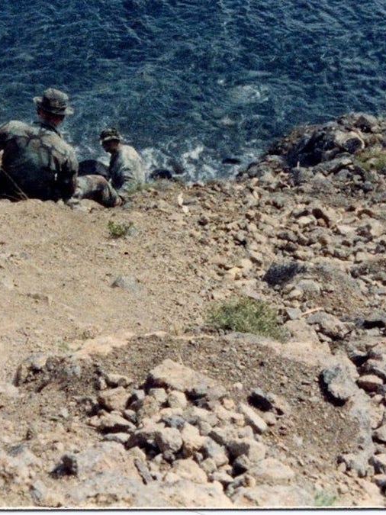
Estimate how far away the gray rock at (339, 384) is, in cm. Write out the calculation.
Opposite edges: (329, 365), (344, 404)
Physical size ≈ 22.8 cm
Size in the image = sqrt((344 - 329)^2 + (404 - 365)^2) = 42 px
Focal length ≈ 890 px
Distance from the camera = focal length * physical size / size in the image = 890 * 22.8 / 42 = 483.1 cm
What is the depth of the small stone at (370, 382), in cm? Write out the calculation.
Opposite edges: (356, 383), (384, 383)
Physical size ≈ 15.8 cm
Size in the image = 384 - 356 = 28 px
Distance from the camera = focal length * physical size / size in the image = 890 * 15.8 / 28 = 502.2 cm
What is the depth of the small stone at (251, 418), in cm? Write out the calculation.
Opposite edges: (239, 403), (265, 432)
Physical size ≈ 19.7 cm
Size in the image = sqrt((265 - 239)^2 + (432 - 403)^2) = 39 px
Distance from the camera = focal length * physical size / size in the image = 890 * 19.7 / 39 = 449.6 cm
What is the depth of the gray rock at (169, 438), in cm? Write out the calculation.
Opposite edges: (155, 440), (183, 440)
Physical size ≈ 13.2 cm
Size in the image = 183 - 155 = 28 px
Distance from the camera = focal length * physical size / size in the image = 890 * 13.2 / 28 = 419.6 cm
